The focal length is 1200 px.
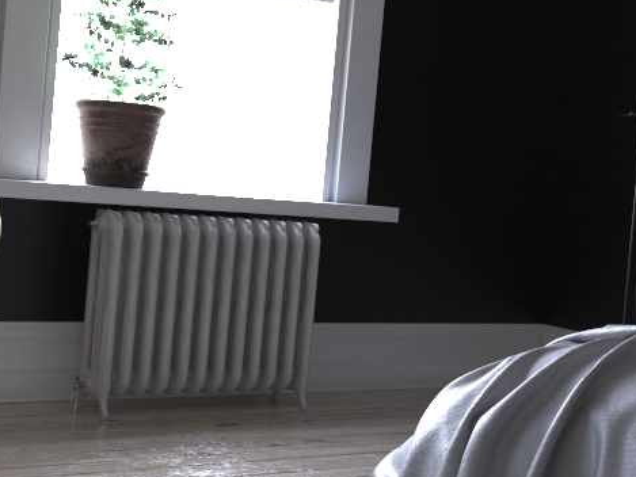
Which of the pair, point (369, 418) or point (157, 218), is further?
point (369, 418)

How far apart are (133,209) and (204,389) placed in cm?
83

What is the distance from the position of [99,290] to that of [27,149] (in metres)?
0.63

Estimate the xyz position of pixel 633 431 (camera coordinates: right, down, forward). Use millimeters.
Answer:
(702, 429, 2714)

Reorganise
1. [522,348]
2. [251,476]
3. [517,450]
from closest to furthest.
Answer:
[517,450] < [251,476] < [522,348]

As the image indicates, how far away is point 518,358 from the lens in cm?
312

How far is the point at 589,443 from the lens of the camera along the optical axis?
2.76m

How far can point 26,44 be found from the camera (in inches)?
183

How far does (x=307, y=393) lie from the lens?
18.7 feet

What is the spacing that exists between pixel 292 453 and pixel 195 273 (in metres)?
0.89

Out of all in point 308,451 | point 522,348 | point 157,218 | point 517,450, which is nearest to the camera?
point 517,450

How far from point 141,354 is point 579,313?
2644 millimetres

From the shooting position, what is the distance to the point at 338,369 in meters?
5.83

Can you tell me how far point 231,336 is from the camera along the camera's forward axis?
16.9 ft

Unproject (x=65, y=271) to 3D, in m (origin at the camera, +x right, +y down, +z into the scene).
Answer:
(-1.05, 0.14, 5.00)

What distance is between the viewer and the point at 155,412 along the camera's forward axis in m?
4.94

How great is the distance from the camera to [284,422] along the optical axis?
197 inches

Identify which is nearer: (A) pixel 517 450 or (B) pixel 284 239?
(A) pixel 517 450

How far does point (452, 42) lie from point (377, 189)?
0.87m

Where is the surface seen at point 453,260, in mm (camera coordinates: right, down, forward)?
(698, 115, 6245)

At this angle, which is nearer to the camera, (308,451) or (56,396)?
(308,451)

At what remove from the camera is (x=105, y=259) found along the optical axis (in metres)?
4.78

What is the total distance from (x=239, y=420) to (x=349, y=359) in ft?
3.49
